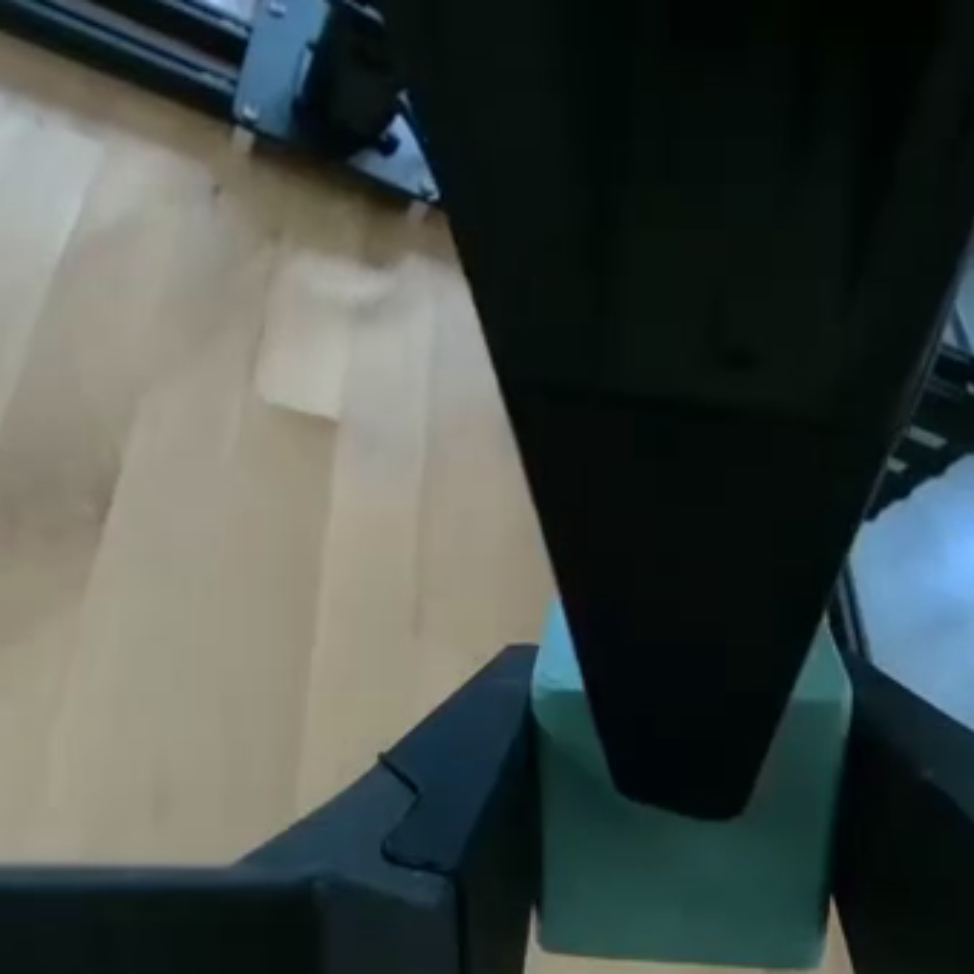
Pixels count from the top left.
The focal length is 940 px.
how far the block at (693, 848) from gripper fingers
about 0.022 m
